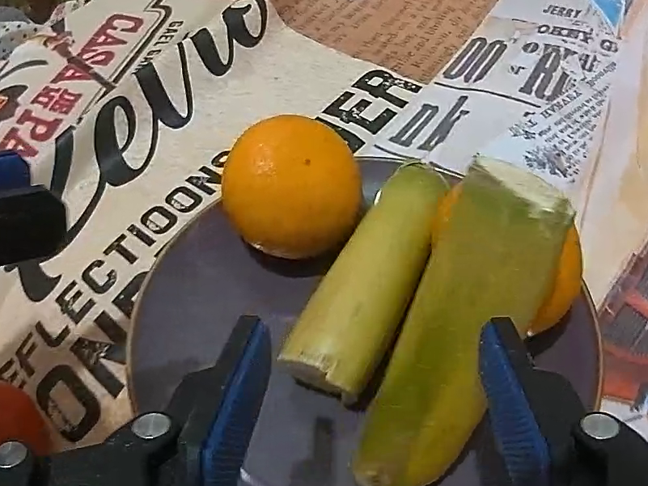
I need the actual distance from the printed newspaper-style cloth located at column 644, row 83 to the small orange located at column 289, row 189, not the on-screen one. Answer in cm.
Answer:
24.9
how wide would u say the small orange located at column 289, row 189 is
Answer in cm.
Answer:
6.1
Depth estimate for the small orange located at column 289, row 189, please. Answer in cm.
Answer:
20.3
